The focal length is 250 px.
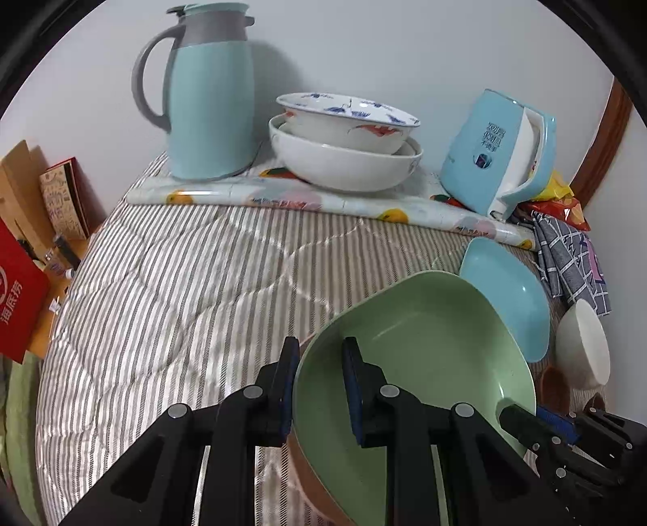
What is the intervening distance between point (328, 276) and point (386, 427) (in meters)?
0.168

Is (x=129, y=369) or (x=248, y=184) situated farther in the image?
(x=248, y=184)

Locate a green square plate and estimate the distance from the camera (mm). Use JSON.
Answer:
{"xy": [421, 356], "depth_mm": 145}

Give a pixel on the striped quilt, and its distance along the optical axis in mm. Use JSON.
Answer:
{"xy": [182, 304], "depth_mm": 190}

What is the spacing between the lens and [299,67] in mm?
276

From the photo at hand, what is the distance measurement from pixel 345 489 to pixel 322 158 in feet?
0.849

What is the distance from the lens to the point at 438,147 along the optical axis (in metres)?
0.384

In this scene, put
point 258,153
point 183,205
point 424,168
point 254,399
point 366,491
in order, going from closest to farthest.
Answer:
1. point 254,399
2. point 366,491
3. point 183,205
4. point 258,153
5. point 424,168

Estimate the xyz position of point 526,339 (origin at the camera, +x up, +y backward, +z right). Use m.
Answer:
(-0.066, -0.206, 0.238)

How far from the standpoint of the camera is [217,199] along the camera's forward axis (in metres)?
0.251

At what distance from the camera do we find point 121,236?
220 mm

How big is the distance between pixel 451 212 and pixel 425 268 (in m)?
0.096

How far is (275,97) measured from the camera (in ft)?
1.029

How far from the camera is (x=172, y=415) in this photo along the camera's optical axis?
62 mm

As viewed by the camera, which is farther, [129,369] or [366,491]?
[129,369]

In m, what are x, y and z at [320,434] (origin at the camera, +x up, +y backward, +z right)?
(-0.074, -0.105, 0.000)

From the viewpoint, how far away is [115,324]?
0.166 meters

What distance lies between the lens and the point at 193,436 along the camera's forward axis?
0.061 m

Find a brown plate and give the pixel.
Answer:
(301, 465)

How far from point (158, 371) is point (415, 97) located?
1.644 feet
